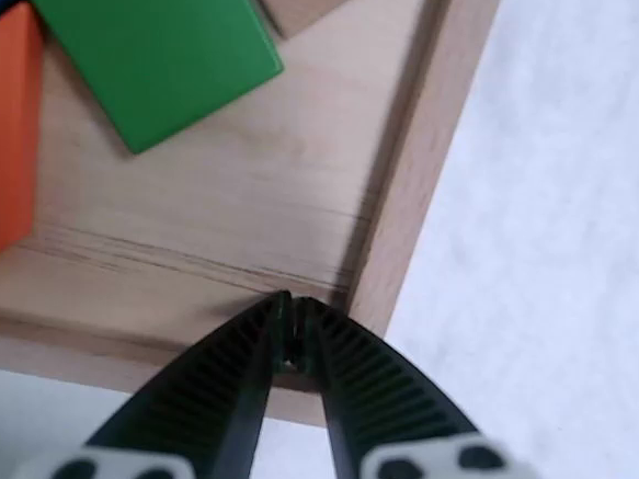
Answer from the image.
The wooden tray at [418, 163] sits 11.7 cm from the camera.
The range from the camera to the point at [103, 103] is 10.5 cm.
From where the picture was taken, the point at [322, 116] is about 11.5 cm away.
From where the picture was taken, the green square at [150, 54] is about 10.1 cm away.
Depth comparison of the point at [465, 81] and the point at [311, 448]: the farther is the point at [311, 448].
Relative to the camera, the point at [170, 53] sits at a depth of 10.1 cm.
